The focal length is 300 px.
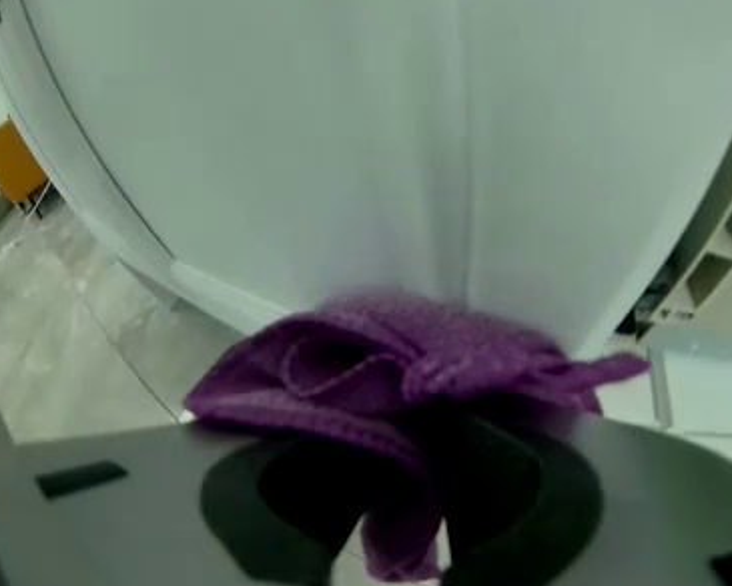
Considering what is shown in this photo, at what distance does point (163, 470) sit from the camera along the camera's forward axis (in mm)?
57

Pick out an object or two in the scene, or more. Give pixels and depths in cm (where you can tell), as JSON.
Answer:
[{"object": "purple cloth", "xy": [398, 372], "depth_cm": 9.3}, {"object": "white cabinet door", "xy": [414, 21]}]

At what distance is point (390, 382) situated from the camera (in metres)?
0.092

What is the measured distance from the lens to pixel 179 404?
452 millimetres

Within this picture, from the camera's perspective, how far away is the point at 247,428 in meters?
0.080

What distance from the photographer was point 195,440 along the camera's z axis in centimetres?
6.9

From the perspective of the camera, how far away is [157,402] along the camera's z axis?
463mm

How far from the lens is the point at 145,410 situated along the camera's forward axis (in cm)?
45.8

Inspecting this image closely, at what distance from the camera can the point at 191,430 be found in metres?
0.074
